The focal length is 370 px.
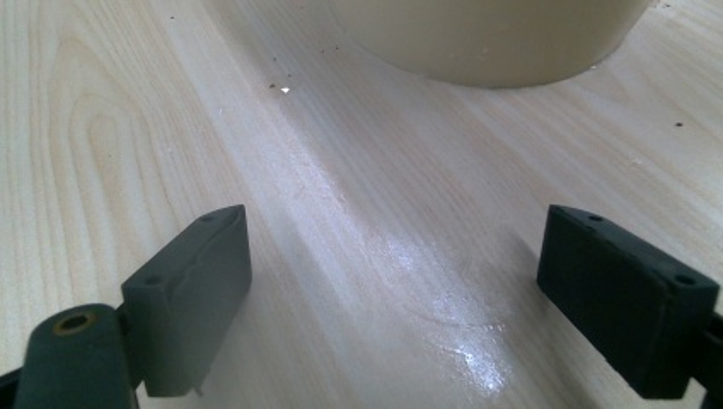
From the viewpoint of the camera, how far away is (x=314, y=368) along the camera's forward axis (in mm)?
92

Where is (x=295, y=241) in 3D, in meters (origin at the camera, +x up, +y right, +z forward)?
(-0.011, -0.019, 0.109)

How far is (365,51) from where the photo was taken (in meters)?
0.148

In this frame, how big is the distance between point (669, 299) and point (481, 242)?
2.03 inches

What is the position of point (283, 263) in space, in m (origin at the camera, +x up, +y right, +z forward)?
(-0.017, -0.022, 0.106)

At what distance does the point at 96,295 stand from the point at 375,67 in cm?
11.9

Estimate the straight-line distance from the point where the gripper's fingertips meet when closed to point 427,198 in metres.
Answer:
0.015

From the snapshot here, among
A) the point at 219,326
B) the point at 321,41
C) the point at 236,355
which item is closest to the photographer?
the point at 219,326

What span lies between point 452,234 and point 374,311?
3.2 centimetres

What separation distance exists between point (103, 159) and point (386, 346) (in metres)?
0.110

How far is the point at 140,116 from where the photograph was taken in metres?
0.133

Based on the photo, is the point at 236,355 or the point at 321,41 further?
the point at 321,41

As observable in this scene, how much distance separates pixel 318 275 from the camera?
104 millimetres

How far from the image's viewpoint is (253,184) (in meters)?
0.118

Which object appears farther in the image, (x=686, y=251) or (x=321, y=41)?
(x=321, y=41)

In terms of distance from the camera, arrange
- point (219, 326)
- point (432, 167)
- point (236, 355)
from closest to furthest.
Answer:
point (219, 326) < point (236, 355) < point (432, 167)

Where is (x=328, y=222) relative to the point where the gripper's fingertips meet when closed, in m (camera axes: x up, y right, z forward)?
(0.001, -0.019, -0.001)

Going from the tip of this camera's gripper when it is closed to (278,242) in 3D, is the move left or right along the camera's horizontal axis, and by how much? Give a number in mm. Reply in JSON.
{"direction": "left", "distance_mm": 33}

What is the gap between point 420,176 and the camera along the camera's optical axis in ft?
0.392

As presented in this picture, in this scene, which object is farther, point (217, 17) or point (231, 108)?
point (217, 17)

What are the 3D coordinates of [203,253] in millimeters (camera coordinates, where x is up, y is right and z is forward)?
(-9, -28, 66)

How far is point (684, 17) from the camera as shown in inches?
6.15

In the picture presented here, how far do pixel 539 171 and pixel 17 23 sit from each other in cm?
21.9

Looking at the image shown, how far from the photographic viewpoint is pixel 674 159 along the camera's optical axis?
0.121 metres

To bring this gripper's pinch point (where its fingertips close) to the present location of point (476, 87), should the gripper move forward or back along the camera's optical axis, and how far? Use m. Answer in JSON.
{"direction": "forward", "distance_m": 0.025}

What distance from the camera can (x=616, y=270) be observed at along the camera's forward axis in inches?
2.66
